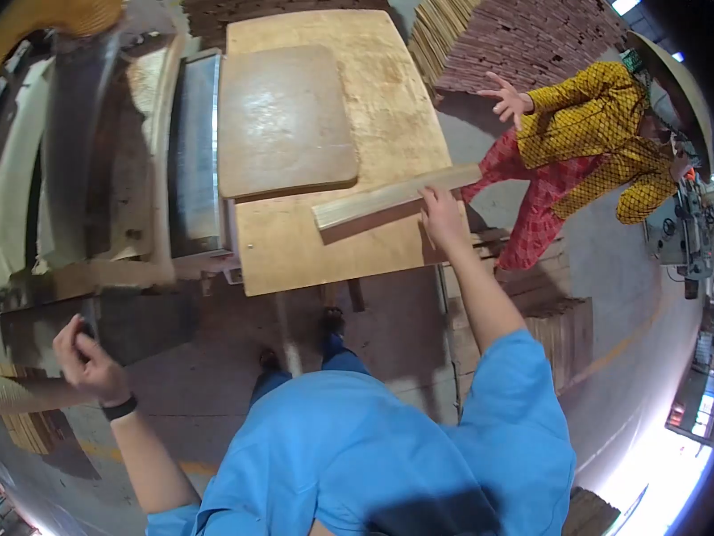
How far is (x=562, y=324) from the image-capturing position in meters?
1.340

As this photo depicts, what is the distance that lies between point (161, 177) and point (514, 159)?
1120 millimetres

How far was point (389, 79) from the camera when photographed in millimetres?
711

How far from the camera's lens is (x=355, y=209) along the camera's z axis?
614 mm

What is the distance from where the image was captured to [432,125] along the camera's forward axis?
72.6 centimetres

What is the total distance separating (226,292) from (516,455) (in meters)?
1.407

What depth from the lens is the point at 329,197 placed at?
26.39 inches

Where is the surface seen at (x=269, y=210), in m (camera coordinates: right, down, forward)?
(-0.209, -0.139, 0.629)

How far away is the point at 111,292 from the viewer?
269 millimetres

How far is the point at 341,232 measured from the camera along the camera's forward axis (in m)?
0.652

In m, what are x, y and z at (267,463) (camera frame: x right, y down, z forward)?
(-0.095, 0.221, 0.241)

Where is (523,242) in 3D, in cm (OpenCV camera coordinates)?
(69.2, -11.3, 98.3)

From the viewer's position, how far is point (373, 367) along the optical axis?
57.71 inches

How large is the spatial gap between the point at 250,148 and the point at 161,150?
227mm

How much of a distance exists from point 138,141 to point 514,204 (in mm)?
1982

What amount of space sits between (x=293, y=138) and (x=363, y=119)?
0.213 meters

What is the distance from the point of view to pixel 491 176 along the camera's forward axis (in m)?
1.050

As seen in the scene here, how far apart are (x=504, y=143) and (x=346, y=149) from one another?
651 mm
